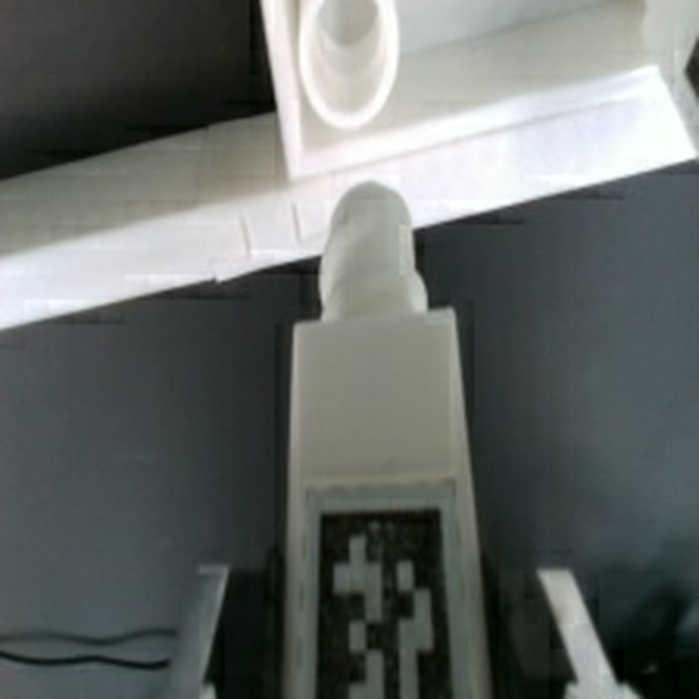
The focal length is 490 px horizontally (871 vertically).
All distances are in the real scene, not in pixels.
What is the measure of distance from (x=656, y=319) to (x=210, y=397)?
0.248 meters

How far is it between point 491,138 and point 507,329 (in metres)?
0.101

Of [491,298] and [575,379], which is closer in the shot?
[491,298]

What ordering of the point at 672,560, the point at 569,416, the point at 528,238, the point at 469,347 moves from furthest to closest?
the point at 672,560 > the point at 569,416 > the point at 469,347 > the point at 528,238

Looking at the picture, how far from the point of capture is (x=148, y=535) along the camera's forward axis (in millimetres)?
335

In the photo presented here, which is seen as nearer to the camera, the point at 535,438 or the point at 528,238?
the point at 528,238

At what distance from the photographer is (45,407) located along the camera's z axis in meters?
0.273

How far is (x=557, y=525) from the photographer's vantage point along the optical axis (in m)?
0.359

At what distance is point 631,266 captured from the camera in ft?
0.829

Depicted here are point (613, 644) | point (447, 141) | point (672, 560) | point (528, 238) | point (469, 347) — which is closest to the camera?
point (447, 141)

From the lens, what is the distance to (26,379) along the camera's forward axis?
26.3cm

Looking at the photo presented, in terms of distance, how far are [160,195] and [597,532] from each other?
0.329 meters

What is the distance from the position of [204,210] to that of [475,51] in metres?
0.108

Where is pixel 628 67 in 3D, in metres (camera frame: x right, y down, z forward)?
(0.096, -0.055, 0.174)

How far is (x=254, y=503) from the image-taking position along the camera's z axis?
32.6 centimetres

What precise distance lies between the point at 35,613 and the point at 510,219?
372 millimetres

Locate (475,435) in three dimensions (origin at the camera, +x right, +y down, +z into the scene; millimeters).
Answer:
(76, 32, 307)

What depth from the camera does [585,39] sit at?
7.16 inches

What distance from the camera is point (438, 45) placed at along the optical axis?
0.626ft

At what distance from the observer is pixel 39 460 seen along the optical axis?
0.959ft

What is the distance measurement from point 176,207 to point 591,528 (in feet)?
1.046

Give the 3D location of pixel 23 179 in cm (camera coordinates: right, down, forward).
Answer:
(-13.8, -3.9, 20.5)
